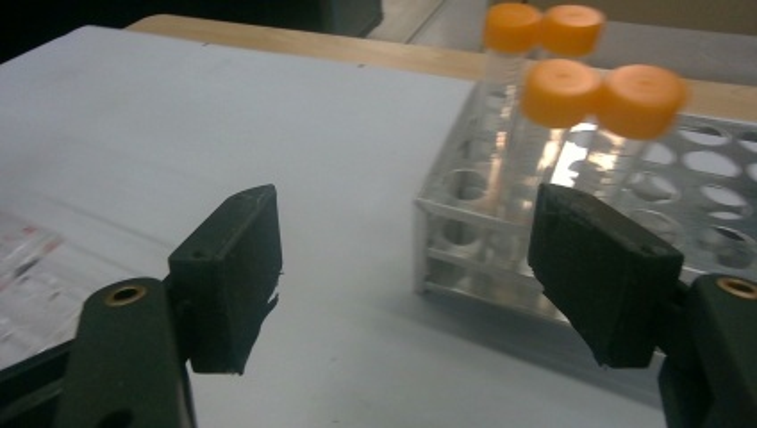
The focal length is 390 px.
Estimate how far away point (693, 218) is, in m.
0.144
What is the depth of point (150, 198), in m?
0.277
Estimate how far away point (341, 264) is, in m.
0.229
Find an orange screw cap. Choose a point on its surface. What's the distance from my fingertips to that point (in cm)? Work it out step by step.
Where the fingertips would meet: pixel (408, 236), depth ≈ 11.2 cm
Orange screw cap: pixel (561, 90), depth ≈ 10.8 cm
Ahead = object depth - fingertip depth = 10.8 - 11.2 = -0.4 cm
Right of the fingertips ≈ 4.3 cm
Down from the fingertips ≈ -4.1 cm
Total distance = sqrt(ahead^2 + right^2 + down^2) = sqrt((-0.4)^2 + 4.3^2 + (-4.1)^2) = 6.0 cm
